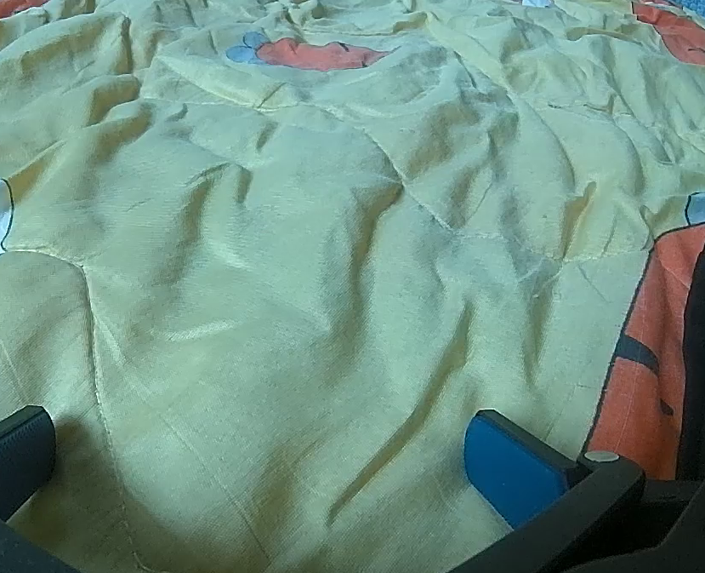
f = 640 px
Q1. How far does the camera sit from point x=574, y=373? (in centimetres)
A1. approximately 16.9 centimetres

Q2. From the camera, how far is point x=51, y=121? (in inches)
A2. approximately 9.6 inches

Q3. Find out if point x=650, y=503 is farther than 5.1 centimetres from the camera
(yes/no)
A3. yes

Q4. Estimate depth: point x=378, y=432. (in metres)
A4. approximately 0.148 metres

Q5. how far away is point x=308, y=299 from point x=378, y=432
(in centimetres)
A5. approximately 4.7 centimetres

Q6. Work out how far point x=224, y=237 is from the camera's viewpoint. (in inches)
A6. approximately 7.7 inches

